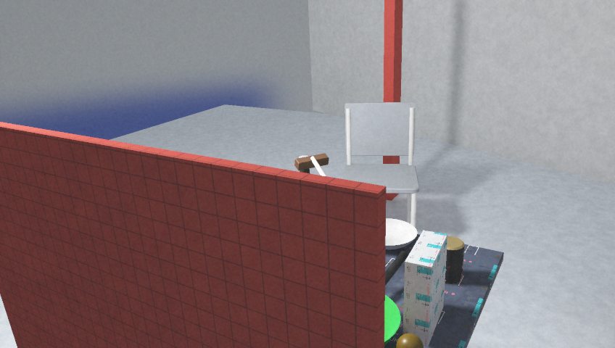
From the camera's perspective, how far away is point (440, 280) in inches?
42.64

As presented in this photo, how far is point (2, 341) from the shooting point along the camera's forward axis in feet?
7.313

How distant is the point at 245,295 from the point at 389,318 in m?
0.612

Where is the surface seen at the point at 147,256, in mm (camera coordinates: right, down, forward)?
(-232, 119, 683)

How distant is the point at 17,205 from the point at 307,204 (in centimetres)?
63.3

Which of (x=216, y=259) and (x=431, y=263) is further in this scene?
(x=431, y=263)

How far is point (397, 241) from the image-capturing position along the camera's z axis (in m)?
1.487

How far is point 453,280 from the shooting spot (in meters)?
1.251

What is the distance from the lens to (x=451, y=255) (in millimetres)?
1225

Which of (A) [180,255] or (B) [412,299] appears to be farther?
(B) [412,299]

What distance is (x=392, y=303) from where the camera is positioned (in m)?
1.122

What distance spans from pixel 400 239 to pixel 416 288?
19.49 inches

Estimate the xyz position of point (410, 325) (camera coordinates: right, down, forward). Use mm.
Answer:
(227, 335, 1043)

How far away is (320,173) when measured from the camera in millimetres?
1222

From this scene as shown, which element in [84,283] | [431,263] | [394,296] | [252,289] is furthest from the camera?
[394,296]

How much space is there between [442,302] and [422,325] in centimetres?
14.8

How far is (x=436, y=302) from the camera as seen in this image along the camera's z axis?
107.5 centimetres
